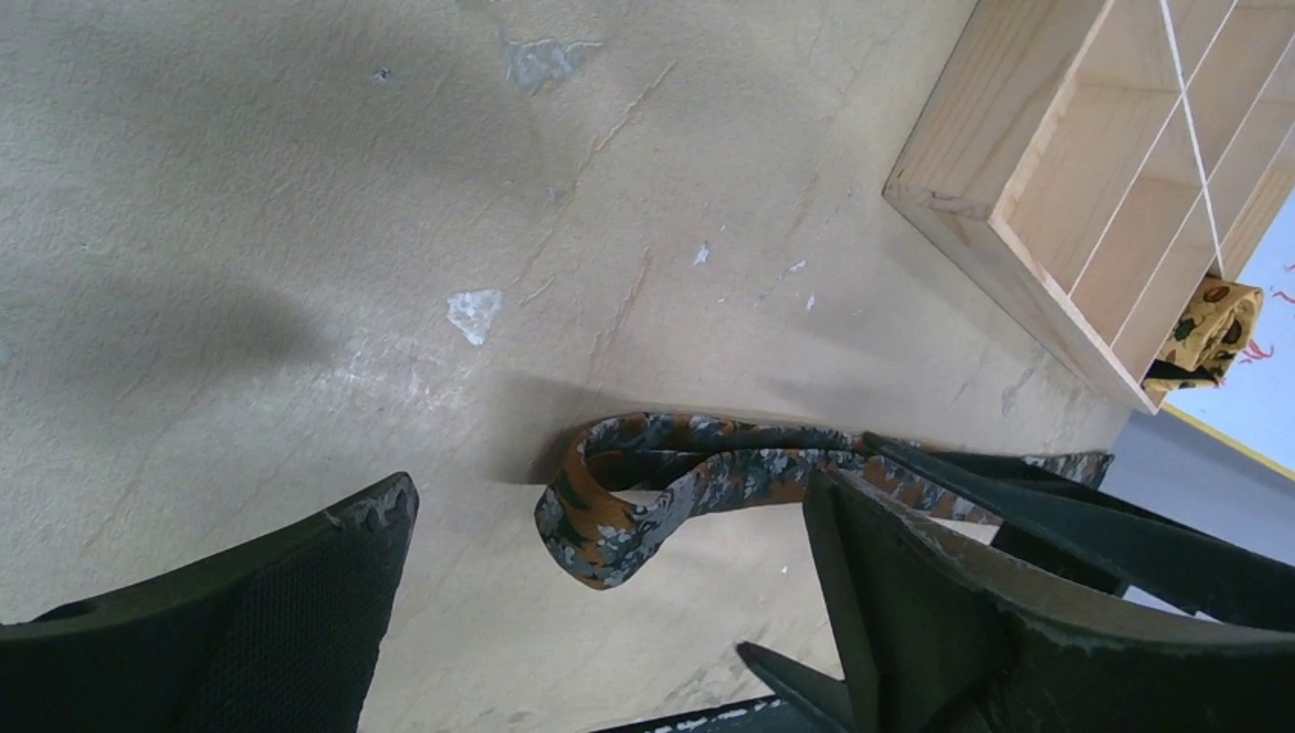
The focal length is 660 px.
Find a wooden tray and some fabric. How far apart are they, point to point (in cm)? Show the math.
Wooden tray: pixel (1094, 148), depth ~ 32.8 cm
Fabric: pixel (1207, 339), depth ~ 46.7 cm
Gap across the image ~ 19.7 cm
Depth gap = 46.7 - 32.8 = 13.9 cm
Distance = sqrt(gap across the image**2 + depth gap**2) = sqrt(19.7**2 + 13.9**2) = 24.1 cm
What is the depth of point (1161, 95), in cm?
31.1
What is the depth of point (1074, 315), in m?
0.34
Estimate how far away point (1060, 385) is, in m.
0.53
